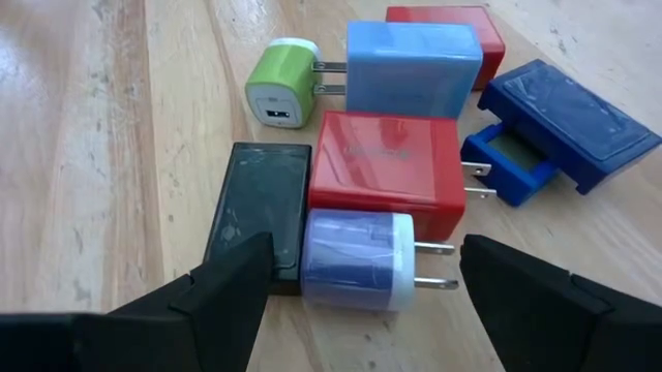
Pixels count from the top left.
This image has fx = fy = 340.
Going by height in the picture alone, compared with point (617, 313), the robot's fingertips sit higher.
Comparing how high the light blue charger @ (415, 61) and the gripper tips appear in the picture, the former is higher.
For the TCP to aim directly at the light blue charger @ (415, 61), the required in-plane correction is 2.3 centimetres right and 5.6 centimetres up.
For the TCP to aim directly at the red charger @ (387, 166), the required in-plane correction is 1.0 centimetres right and 1.9 centimetres up.
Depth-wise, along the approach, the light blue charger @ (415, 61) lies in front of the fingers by 5.0 centimetres.
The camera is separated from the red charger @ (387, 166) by 12.5 centimetres.
